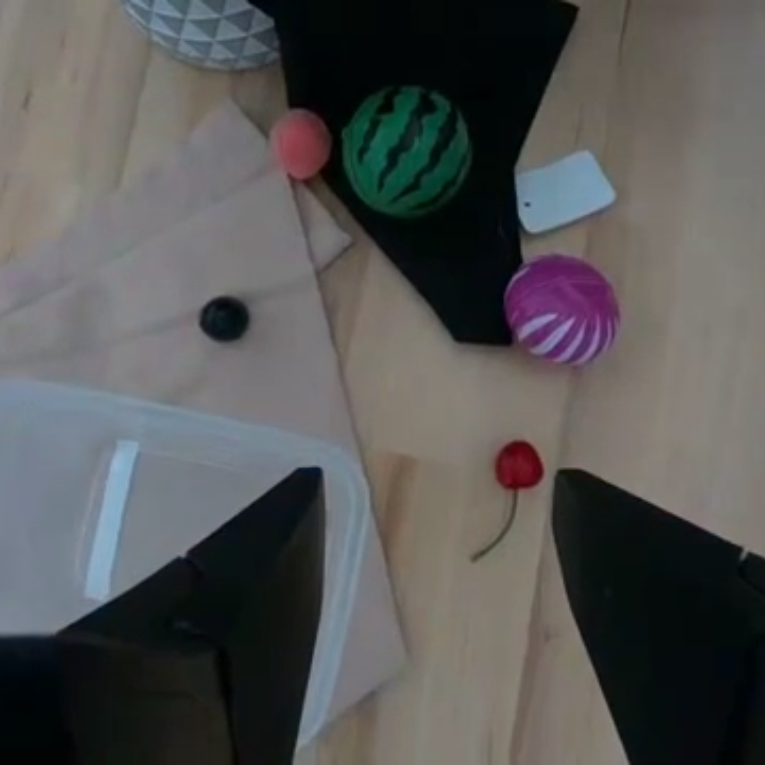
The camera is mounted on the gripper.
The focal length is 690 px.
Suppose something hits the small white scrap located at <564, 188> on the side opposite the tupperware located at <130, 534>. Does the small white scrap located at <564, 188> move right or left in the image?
left
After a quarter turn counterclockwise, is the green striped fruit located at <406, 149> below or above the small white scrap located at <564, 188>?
below
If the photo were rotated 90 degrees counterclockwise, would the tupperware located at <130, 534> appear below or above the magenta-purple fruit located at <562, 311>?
below
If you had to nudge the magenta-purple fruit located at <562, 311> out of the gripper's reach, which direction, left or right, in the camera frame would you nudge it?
right
